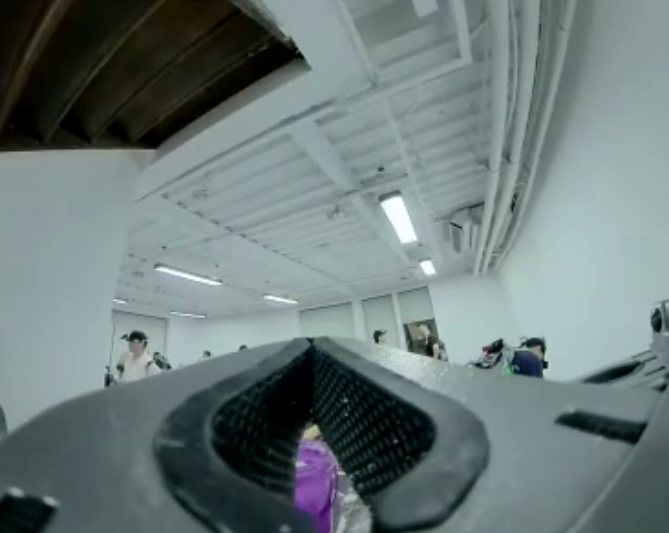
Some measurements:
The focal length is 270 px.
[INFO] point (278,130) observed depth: 5 feet
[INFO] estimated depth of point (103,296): 4 feet
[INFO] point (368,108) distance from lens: 6 feet
